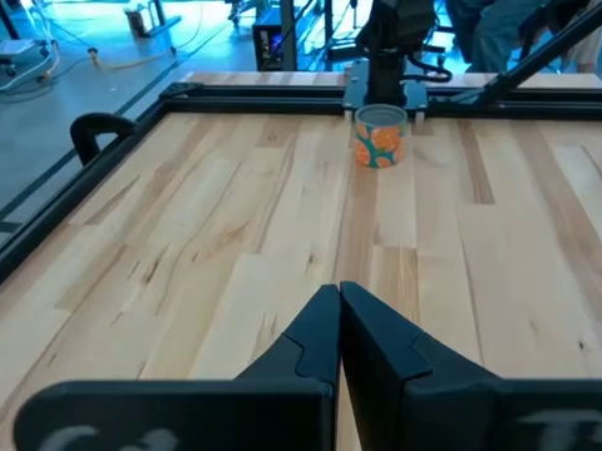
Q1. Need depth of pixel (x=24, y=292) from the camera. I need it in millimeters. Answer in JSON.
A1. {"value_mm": 384}

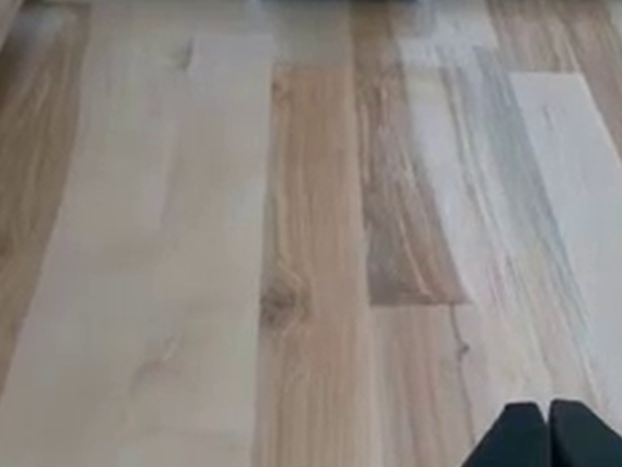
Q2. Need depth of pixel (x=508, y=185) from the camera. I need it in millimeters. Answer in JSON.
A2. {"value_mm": 407}

